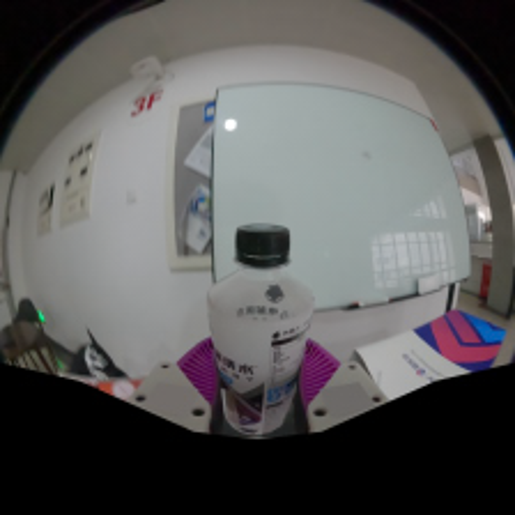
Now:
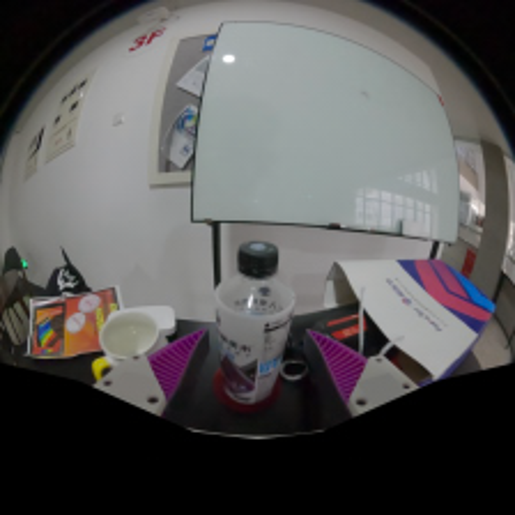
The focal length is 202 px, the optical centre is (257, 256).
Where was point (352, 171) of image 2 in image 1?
[365, 245]
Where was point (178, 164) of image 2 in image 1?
[196, 248]
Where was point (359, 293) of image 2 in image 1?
[377, 377]
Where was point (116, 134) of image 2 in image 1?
[130, 212]
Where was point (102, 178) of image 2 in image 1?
[121, 256]
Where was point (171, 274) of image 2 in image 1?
hidden
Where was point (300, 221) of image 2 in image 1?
[320, 306]
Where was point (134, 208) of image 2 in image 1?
[156, 289]
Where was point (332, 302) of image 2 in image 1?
hidden
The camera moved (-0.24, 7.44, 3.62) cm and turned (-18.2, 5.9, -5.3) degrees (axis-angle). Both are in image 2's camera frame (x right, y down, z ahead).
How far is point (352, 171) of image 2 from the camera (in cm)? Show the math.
In image 1: (365, 245)
Lens distortion: too large to triangulate
Depth ~ 51.8 cm
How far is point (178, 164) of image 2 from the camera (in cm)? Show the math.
In image 1: (196, 248)
Lens distortion: too large to triangulate
Depth ~ 85.7 cm
